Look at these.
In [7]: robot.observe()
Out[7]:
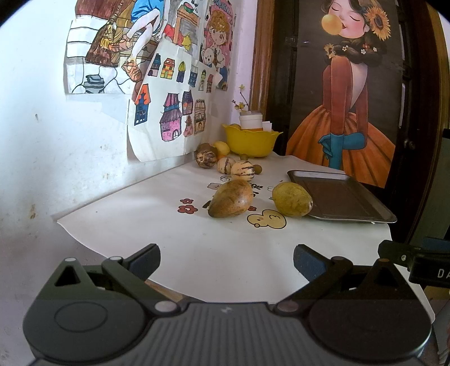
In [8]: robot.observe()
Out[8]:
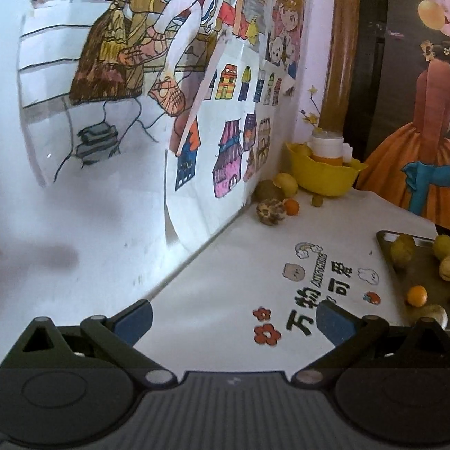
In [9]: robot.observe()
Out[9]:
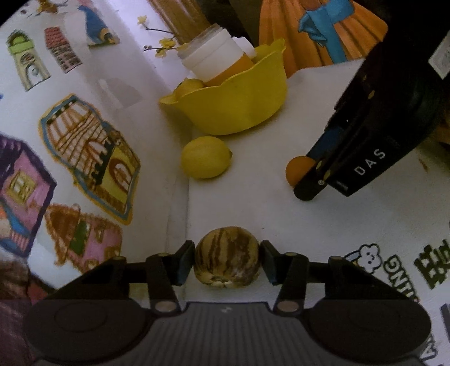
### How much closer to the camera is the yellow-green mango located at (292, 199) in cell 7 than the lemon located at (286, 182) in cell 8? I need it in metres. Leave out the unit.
0.257

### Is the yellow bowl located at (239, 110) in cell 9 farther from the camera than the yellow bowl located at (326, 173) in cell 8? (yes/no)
No.

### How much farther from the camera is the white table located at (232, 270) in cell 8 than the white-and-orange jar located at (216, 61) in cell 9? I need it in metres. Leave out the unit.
0.116

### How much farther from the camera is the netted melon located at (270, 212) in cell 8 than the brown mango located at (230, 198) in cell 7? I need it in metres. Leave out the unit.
0.165

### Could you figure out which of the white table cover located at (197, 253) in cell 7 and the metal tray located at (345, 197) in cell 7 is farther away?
metal tray

